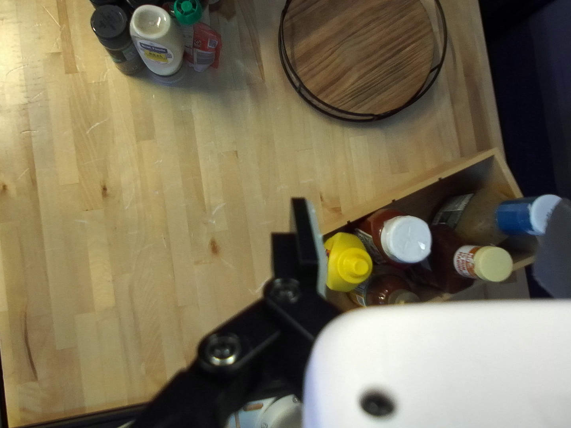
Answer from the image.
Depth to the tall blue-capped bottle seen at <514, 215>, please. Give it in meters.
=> 0.444 meters
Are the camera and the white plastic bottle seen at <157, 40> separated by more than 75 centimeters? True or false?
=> False
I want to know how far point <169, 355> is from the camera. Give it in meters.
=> 0.575 meters
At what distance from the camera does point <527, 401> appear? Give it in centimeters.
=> 6.9 centimeters
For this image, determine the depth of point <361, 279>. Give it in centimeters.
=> 45.4 centimeters
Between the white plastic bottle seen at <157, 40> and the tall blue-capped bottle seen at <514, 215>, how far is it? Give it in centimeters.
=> 43.0 centimeters
